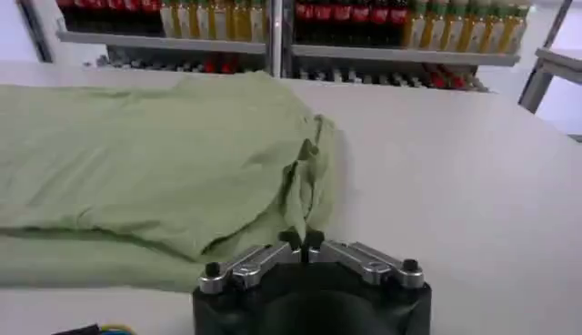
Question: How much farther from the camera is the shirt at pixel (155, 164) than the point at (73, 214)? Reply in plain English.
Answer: Behind the point at (73, 214), at a greater camera distance, sits the shirt at pixel (155, 164), by 7.1 cm.

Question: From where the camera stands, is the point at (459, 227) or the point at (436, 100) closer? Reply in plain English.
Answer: Looking at the point at (459, 227) and the point at (436, 100), the camera sits closer to the point at (459, 227).

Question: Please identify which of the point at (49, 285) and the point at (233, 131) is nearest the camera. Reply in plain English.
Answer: In this photo, of the point at (49, 285) and the point at (233, 131), the one closer to the camera is the point at (49, 285).

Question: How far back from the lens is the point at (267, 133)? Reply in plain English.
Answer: In this image, the depth of the point at (267, 133) is roughly 37.3 cm.

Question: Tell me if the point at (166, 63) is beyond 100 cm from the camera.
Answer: yes

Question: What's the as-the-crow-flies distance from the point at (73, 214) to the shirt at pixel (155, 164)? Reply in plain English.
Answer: As the crow flies, the point at (73, 214) to the shirt at pixel (155, 164) is 8.9 cm.

